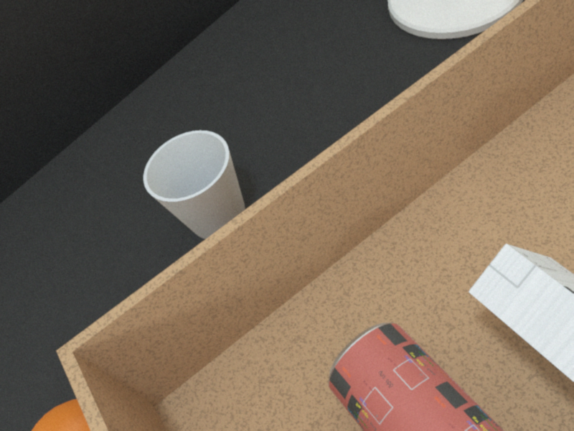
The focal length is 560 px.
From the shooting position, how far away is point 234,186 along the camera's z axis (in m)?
0.505

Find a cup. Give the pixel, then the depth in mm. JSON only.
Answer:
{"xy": [191, 174], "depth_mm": 545}

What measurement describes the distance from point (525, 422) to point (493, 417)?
0.065 feet

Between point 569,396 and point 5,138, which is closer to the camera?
point 569,396

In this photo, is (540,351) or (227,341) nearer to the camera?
(540,351)

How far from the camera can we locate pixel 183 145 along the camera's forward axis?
20.62 inches

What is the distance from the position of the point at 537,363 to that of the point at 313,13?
1.651 ft

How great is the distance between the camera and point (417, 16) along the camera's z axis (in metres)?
0.628

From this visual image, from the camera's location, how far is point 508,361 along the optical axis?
397mm

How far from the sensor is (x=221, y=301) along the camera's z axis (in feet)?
1.379

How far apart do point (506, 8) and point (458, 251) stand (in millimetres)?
302

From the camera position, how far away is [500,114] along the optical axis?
49.8 centimetres

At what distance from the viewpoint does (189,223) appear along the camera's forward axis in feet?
1.676

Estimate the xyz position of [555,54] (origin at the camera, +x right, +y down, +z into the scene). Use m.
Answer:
(0.239, -0.142, 0.493)

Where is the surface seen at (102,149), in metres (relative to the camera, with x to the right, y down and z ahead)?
(-0.221, -0.080, 0.666)

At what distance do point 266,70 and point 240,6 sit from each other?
0.504 feet

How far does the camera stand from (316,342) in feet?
1.459

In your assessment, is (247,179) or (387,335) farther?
(247,179)
